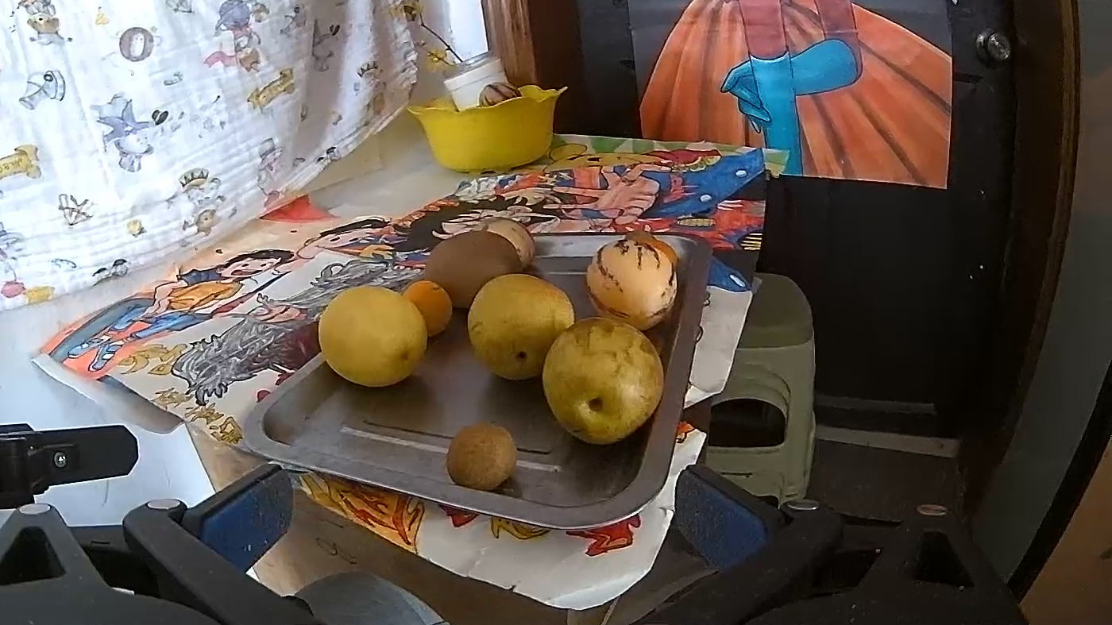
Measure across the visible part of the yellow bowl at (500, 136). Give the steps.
Physical size ≈ 16.9 cm
Edge pixels: (429, 142), (553, 120)
Size in pixels = √((553 − 429)² + (142 − 120)²) = 126 px
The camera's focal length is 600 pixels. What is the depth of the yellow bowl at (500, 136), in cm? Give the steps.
Depth = focal length × physical size ÷ size in pixels = 600 × 16.9 ÷ 126 = 80.5 cm
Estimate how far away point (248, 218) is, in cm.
60.5
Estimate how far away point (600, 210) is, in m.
0.575
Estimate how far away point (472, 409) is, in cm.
29.4
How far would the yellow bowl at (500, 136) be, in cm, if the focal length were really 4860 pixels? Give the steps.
Depth = focal length × physical size ÷ size in pixels = 4860 × 16.9 ÷ 126 = 651.9 cm
